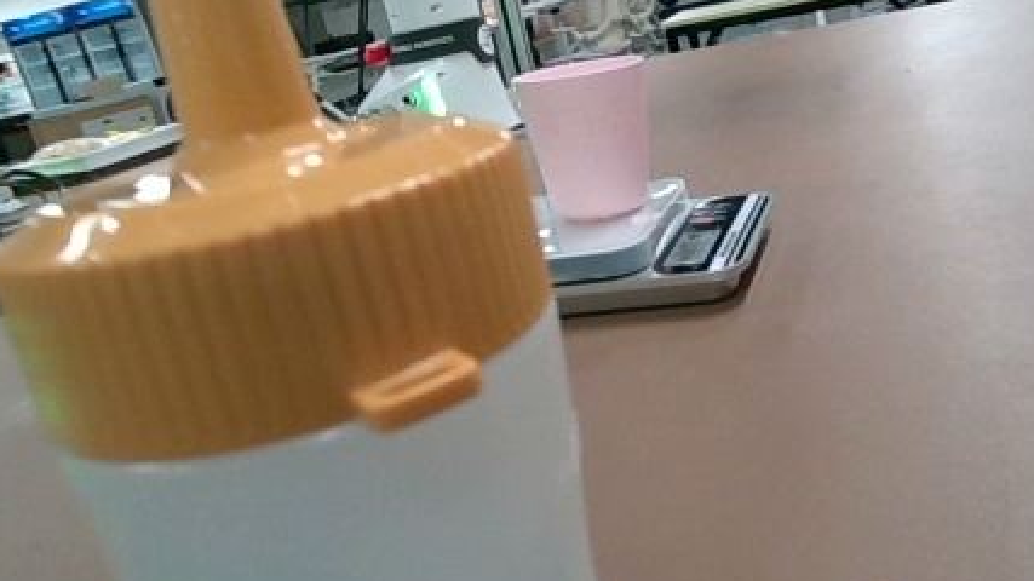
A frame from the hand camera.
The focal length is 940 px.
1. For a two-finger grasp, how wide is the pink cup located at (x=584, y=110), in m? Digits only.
0.065
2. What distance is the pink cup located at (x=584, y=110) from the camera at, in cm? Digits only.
50.9
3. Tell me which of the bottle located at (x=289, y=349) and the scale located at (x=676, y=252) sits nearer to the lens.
bottle
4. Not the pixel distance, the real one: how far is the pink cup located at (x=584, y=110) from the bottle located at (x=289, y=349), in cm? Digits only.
44.4
